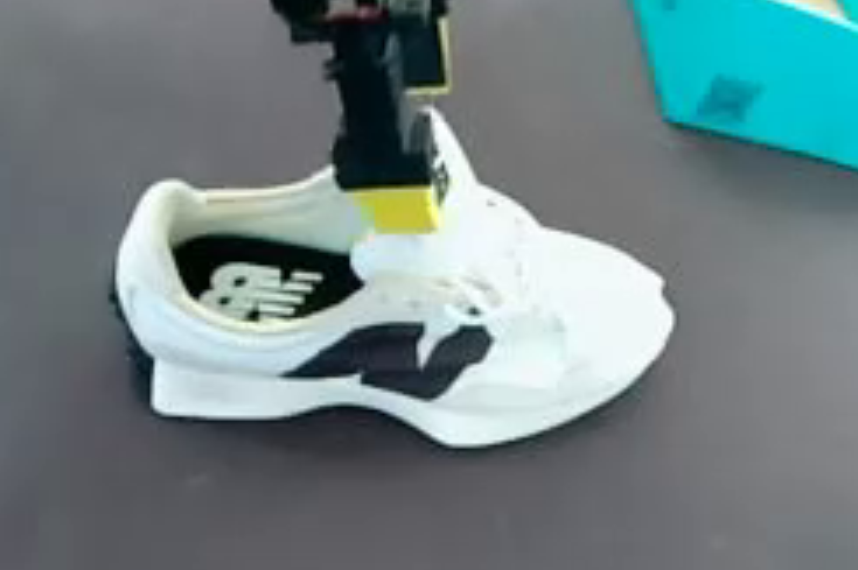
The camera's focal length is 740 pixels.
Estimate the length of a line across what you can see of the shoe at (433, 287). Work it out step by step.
Actual size: about 24.5 cm
Edges: (149, 357), (608, 245)
Apparent size = sqrt((608 - 149)^2 + (357 - 245)^2) = 472 px
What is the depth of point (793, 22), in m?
0.43
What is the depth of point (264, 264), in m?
0.37
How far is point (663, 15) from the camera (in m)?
0.54
